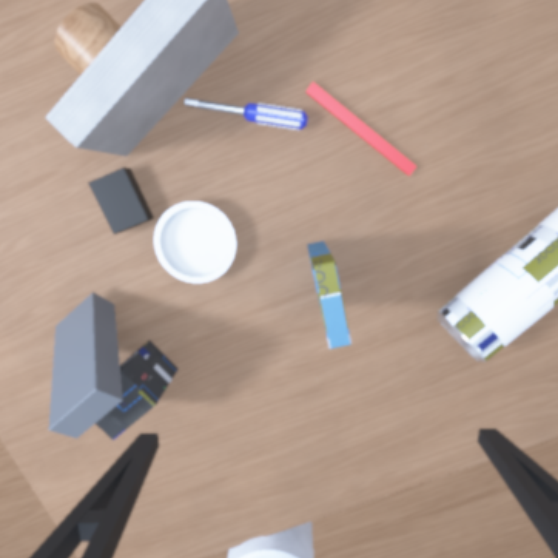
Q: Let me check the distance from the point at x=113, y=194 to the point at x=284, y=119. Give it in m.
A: approximately 0.142 m
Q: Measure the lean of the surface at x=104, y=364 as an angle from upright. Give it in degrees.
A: approximately 0 degrees
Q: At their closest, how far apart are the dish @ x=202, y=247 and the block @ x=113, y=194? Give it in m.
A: approximately 0.007 m
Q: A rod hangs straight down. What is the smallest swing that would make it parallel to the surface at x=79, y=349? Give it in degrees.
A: approximately 33 degrees
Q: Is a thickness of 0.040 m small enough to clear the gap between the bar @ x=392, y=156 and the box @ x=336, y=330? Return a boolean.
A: true
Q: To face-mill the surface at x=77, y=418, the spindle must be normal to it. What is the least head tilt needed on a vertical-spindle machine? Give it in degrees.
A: approximately 32 degrees
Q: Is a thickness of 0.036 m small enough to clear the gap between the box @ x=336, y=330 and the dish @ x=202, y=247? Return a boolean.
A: true
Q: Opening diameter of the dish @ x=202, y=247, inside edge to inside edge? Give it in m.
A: approximately 0.056 m
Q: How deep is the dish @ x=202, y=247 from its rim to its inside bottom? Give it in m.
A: approximately 0.011 m
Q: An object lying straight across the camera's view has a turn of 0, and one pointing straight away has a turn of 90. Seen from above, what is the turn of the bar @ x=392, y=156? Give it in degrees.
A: approximately 36 degrees
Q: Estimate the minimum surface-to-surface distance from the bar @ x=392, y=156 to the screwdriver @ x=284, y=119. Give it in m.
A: approximately 0.012 m
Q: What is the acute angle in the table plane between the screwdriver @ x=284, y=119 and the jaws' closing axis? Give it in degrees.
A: approximately 8 degrees
